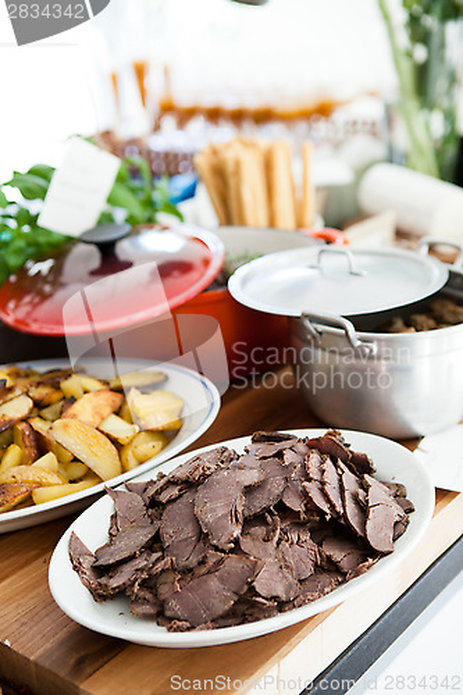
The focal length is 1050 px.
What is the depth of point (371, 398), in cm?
109.0
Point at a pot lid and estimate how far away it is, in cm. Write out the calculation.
Pixel: (337, 280)
Edges: (228, 285), (445, 274)
Apparent span = √((445 - 228)² + (285 - 274)²) = 217 px
Physical span ≈ 23.3 cm
Distance = focal length · physical span / apparent span = 1050 · 23.3 / 217 = 112.7 cm
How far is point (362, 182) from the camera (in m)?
1.942
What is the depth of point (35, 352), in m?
1.327
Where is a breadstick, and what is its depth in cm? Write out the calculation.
Pixel: (281, 185)
Edges: (277, 141), (284, 228)
Apparent span = √((284 - 277)² + (228 - 141)²) = 87 px
Physical span ≈ 12.9 cm
Distance = focal length · physical span / apparent span = 1050 · 12.9 / 87 = 155.7 cm
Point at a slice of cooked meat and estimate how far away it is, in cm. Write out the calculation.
Pixel: (212, 591)
Edges: (170, 617), (256, 562)
Apparent span = √((256 - 170)² + (617 - 562)²) = 102 px
Physical span ≈ 8.5 cm
Distance = focal length · physical span / apparent span = 1050 · 8.5 / 102 = 87.5 cm
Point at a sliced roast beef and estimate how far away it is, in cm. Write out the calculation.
Pixel: (245, 533)
Edges: (81, 574), (403, 491)
Apparent span = √((403 - 81)² + (574 - 491)²) = 333 px
Physical span ≈ 29.0 cm
Distance = focal length · physical span / apparent span = 1050 · 29.0 / 333 = 91.4 cm
